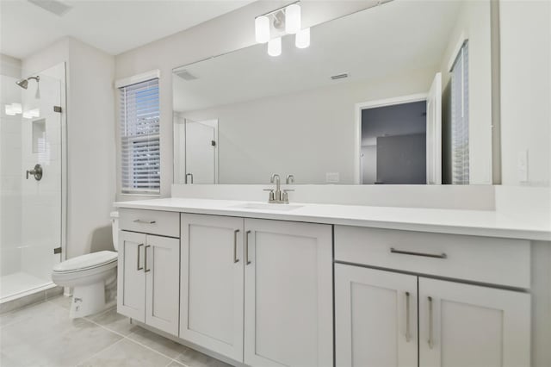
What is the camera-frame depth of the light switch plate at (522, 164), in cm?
100.2
